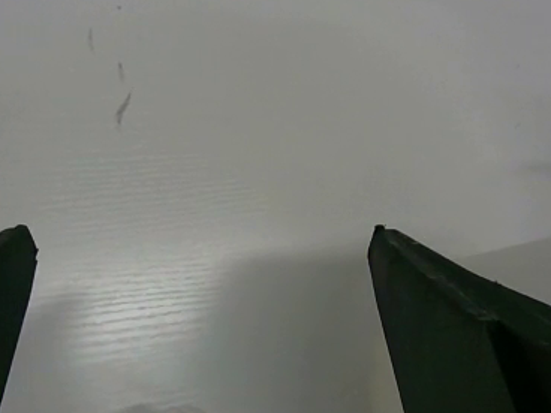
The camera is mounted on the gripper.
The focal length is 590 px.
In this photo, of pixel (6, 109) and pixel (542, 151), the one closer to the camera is pixel (6, 109).
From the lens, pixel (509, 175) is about 17.6 in away.
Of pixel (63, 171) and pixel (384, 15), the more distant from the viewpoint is pixel (384, 15).
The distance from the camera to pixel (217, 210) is 12.2 in.
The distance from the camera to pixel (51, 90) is 10.7 in.
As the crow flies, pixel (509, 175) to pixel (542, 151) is 2.0 in.
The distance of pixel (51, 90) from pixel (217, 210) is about 4.1 in.
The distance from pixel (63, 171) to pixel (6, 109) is 1.5 in.
